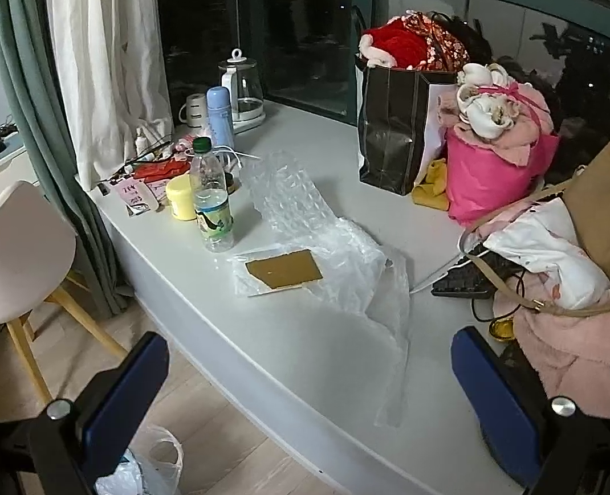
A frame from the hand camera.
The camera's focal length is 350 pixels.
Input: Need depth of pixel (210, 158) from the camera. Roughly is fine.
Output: 556 mm
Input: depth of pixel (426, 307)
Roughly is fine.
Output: 567 mm
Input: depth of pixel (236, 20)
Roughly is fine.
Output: 1113 mm
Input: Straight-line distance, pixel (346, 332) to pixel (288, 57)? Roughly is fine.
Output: 1057 mm
